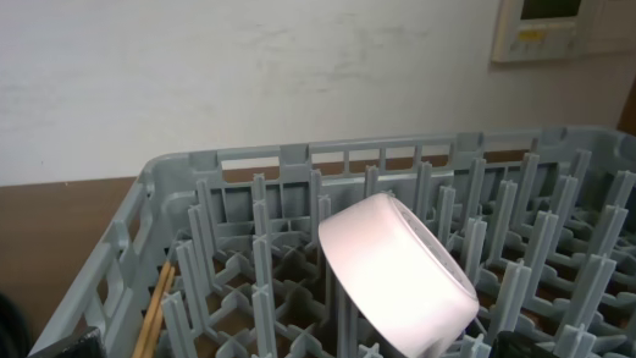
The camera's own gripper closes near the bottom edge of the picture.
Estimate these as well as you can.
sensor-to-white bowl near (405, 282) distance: 22.0 cm
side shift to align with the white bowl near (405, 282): right: 6.3 cm
